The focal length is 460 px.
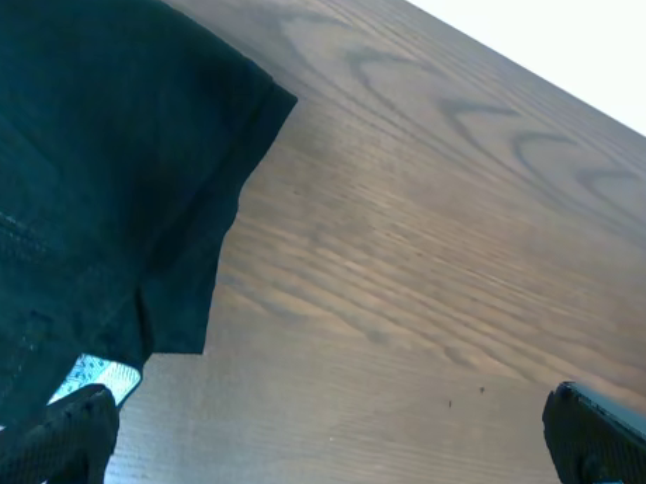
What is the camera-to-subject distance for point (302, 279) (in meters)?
0.375

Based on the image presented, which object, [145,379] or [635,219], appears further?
[635,219]

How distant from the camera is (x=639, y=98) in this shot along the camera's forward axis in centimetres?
52.6

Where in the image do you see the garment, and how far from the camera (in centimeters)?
[35, 176], 25.0 centimeters

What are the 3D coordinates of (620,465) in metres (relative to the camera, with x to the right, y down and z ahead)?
(0.047, 0.036, 0.071)

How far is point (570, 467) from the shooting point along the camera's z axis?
8.4 cm

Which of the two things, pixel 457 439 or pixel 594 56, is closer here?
pixel 457 439

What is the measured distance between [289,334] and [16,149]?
0.219 m

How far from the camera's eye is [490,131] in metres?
0.487

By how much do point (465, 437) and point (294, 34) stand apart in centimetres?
39.7

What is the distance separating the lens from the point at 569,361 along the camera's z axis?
1.543 feet

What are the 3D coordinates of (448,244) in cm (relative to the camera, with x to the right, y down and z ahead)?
(12.2, 0.3, 43.8)

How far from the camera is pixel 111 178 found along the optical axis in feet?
0.873

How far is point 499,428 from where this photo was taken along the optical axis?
42.0 centimetres

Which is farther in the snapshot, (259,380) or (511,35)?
(511,35)

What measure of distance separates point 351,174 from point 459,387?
21.8 cm

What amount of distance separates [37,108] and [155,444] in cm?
22.4

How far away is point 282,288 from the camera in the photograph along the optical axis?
36.7 centimetres
